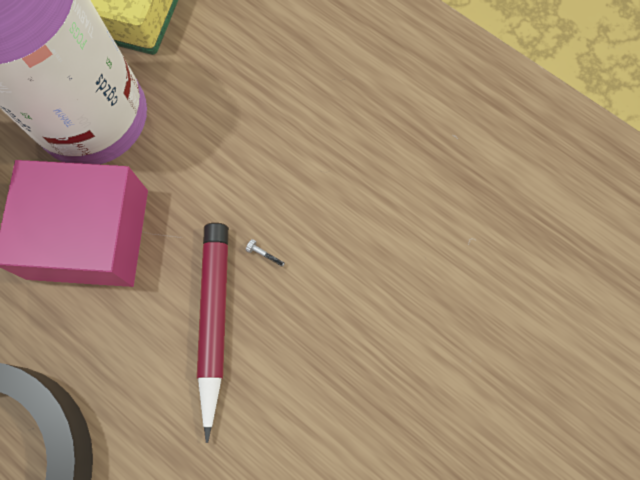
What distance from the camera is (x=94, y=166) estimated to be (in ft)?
1.09

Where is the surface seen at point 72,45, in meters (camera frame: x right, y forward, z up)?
(-0.105, 0.283, 0.083)

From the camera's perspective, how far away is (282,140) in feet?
1.22

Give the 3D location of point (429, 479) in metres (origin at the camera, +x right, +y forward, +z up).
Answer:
(0.053, 0.321, -0.115)

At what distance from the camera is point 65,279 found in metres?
0.34

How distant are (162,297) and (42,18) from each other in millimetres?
149

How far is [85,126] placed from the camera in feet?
1.08

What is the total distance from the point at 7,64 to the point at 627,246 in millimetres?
307

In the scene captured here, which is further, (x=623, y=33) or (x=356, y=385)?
(x=623, y=33)

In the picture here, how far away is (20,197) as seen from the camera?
328 millimetres

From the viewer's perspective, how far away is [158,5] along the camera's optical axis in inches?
14.66

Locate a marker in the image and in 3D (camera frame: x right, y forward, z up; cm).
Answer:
[212, 319], at (-5.4, 33.2, -4.0)

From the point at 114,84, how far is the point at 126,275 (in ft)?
0.31

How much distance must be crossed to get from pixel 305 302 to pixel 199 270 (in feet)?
0.19

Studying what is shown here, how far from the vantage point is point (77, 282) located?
1.148ft

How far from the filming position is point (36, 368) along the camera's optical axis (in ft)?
1.12

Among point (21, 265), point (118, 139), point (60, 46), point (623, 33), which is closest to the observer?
point (60, 46)

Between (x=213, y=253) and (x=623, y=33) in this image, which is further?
(x=623, y=33)
